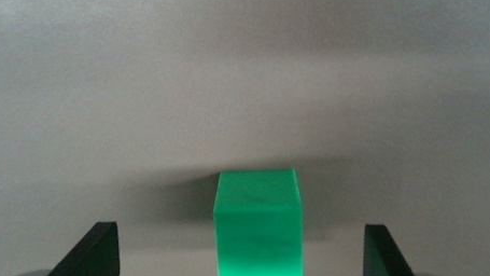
The green cube appears at a camera distance of 156 mm.
The sideways correction needed to align the end effector with the green cube is 7 mm to the right.
On the wrist cam picture, the green cube is away from where the fingers aim, vertically, by 17 mm up.
